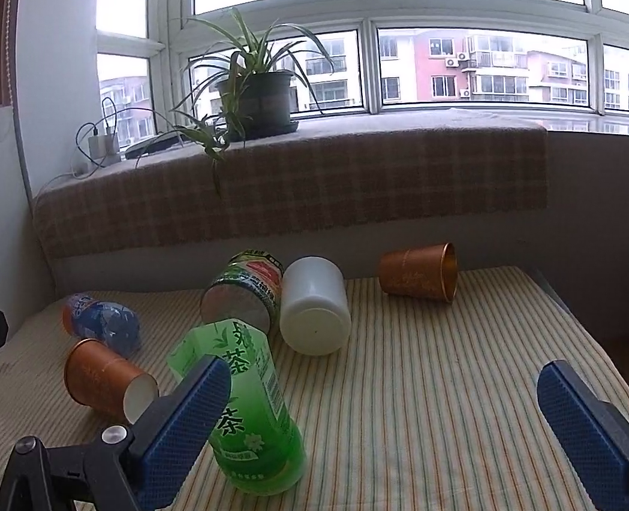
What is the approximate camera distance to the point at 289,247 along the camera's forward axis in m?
0.560

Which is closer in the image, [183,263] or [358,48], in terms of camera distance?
[183,263]

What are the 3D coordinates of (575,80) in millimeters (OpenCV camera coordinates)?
(977, -689, 1040)

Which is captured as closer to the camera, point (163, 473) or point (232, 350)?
point (163, 473)

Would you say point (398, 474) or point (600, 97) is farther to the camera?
point (600, 97)

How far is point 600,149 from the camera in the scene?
1.432 ft

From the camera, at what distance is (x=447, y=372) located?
315mm

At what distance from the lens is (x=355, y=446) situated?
0.260 meters

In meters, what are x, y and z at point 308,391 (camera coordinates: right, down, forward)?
(-0.009, 0.125, 0.327)

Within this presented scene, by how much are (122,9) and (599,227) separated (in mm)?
1411

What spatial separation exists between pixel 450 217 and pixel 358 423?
34.5 cm

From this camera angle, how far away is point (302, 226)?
54.3 centimetres

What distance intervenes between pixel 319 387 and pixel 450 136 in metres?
0.370

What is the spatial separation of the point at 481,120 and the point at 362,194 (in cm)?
23.2

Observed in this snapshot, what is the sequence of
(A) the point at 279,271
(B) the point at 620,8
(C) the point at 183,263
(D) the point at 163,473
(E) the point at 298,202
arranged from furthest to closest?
(B) the point at 620,8
(C) the point at 183,263
(E) the point at 298,202
(A) the point at 279,271
(D) the point at 163,473

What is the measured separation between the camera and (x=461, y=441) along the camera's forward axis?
241 mm

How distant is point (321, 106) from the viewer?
1223 mm

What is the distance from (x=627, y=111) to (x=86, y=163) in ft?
6.133

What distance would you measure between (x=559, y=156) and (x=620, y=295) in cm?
33.0

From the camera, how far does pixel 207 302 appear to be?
38.5 centimetres

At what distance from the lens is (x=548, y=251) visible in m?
0.512

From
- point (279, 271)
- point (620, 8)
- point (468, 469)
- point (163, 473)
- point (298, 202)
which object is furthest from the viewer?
point (620, 8)

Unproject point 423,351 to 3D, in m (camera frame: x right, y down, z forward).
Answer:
(0.107, 0.098, 0.350)
